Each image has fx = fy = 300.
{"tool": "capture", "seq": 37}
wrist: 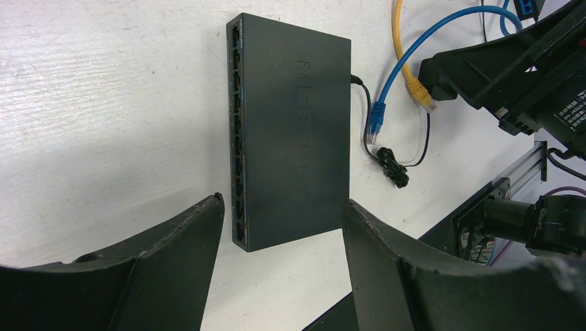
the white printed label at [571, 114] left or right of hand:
right
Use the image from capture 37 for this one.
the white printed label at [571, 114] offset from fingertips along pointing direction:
109 millimeters
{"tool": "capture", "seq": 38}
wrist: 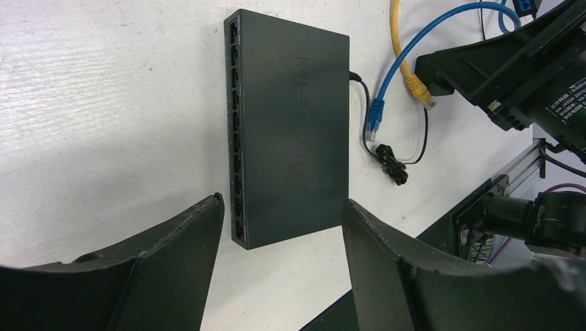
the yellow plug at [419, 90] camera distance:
327 millimeters
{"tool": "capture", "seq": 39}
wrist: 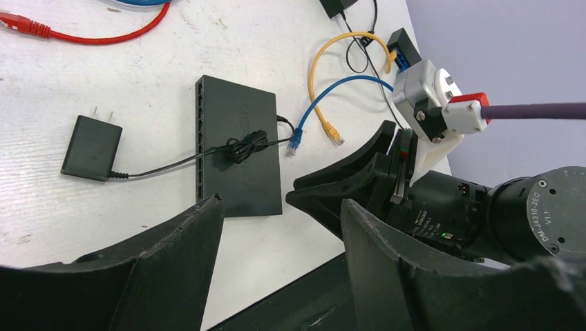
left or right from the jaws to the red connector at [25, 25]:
left
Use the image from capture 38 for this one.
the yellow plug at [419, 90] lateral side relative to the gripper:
right
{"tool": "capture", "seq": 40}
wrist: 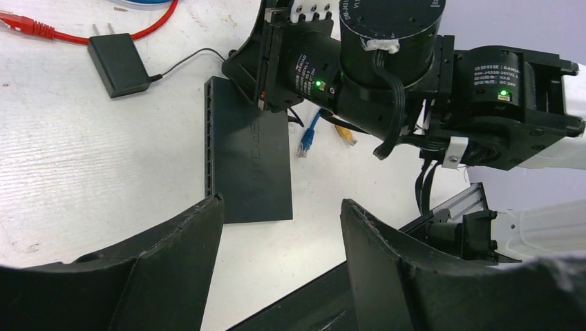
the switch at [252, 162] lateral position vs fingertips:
left: 40 millimeters
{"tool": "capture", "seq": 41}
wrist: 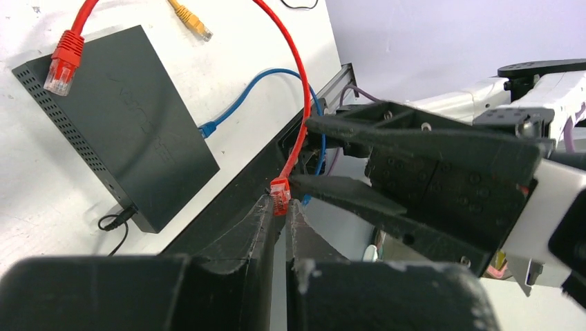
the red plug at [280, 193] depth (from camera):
151 millimeters
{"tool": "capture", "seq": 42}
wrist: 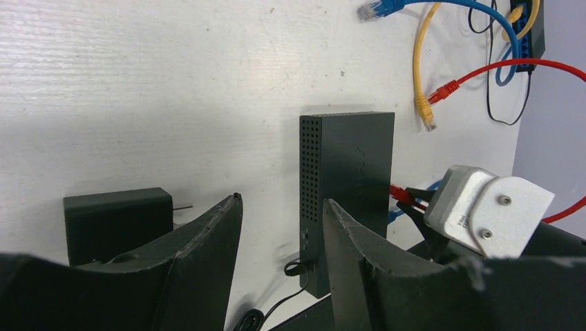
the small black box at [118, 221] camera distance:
149 millimeters
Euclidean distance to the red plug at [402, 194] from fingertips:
201 millimeters
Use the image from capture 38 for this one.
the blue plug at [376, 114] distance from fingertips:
186 millimeters
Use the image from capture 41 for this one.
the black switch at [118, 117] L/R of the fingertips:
left
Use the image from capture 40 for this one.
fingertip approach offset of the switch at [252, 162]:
136 millimeters
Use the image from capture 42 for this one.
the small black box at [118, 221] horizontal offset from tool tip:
left: 82 millimeters
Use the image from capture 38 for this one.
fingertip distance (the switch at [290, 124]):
84 millimeters
